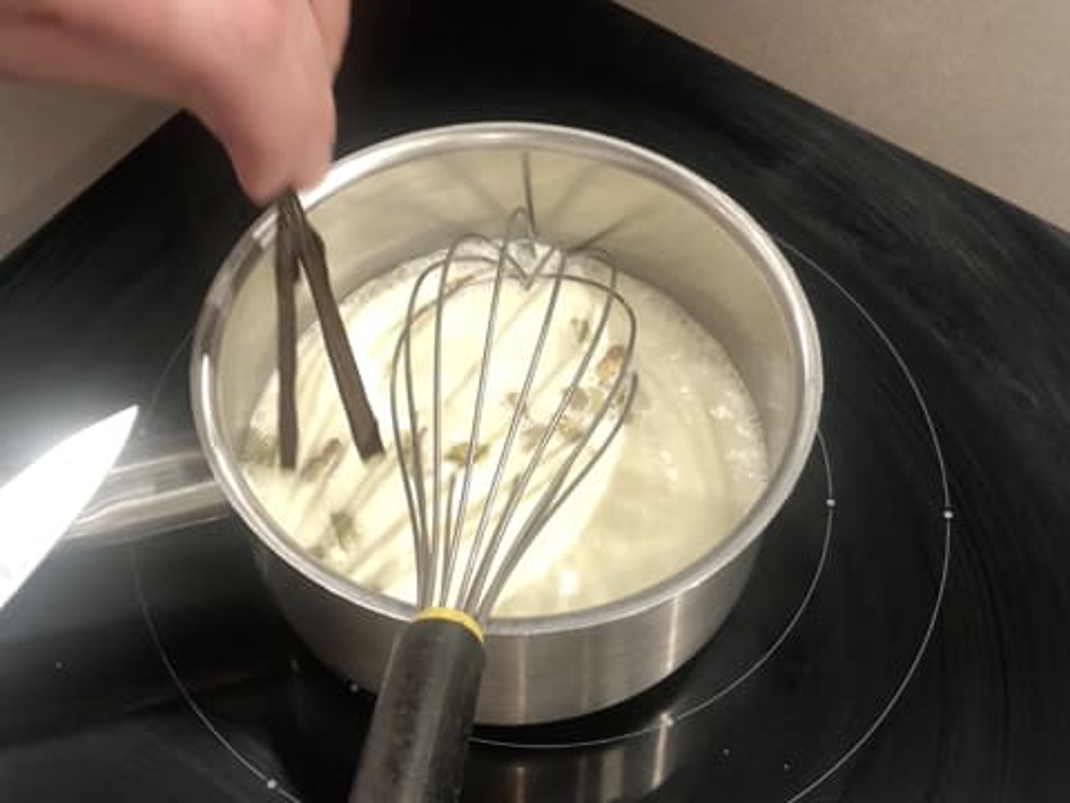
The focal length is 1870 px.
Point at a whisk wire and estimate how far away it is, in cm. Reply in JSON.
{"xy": [458, 482], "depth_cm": 51.5}
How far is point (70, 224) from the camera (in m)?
0.569
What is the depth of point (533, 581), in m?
0.500
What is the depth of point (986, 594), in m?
0.502
